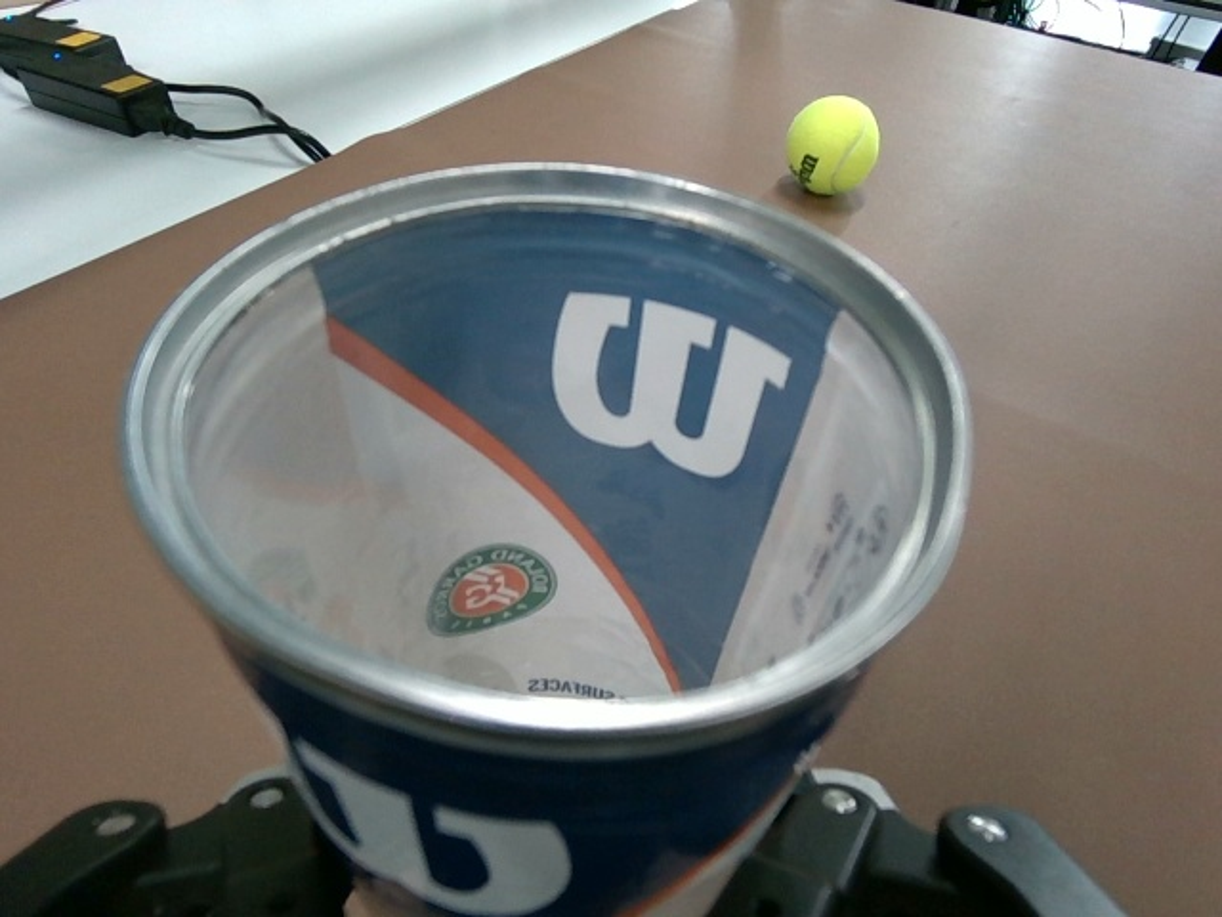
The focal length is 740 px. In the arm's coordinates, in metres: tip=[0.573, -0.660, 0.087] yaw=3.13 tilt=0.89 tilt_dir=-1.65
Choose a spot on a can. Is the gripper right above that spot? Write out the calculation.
Can: pixel (548, 476)
Where the gripper would land: (563, 873)
Offset right in the picture: about -0.006 m
Offset up in the picture: about 0.024 m
Picture right, in the arm's axes = (cos(yaw), sin(yaw)) = (cos(3.13), sin(3.13)) = (-1.000, 0.012)
Picture up, in the arm's axes = (-sin(yaw), cos(yaw)) = (-0.012, -1.000)
Move = offset right * picture right + offset up * picture up = -0.006 * (-1.000, 0.012) + 0.024 * (-0.012, -1.000) = (0.006, -0.024) m
Goal = tip + move = (0.573, -0.660) + (0.006, -0.024) = (0.579, -0.684) m
Length of the move = sqrt(0.006^2 + (-0.024)^2) = 0.025 m
Lined up (within 0.02 m)? 0.025 >= 0.02, so no
